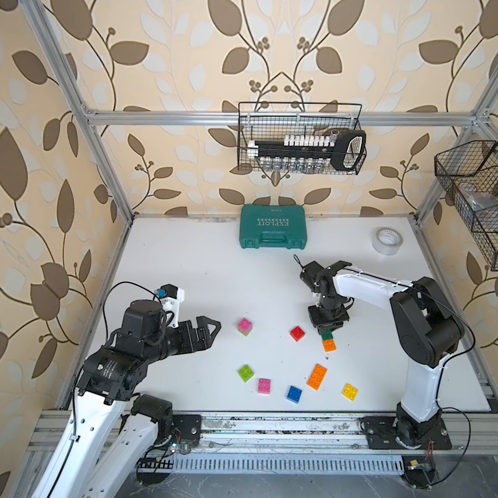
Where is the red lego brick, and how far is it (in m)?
(297, 333), 0.905 m
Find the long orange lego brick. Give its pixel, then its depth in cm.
(316, 379), 82.9 cm
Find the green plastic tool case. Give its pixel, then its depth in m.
(261, 226), 1.141 m
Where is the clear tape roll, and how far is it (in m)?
(386, 240), 1.143 m
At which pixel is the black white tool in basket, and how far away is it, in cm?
(344, 150), 84.8 cm
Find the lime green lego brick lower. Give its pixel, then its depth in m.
(245, 373), 0.835 m
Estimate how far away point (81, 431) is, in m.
0.436
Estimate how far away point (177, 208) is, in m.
1.248
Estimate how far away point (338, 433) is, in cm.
76.5
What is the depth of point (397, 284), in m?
0.572
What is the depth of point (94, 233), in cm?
104.3
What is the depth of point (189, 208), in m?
1.245
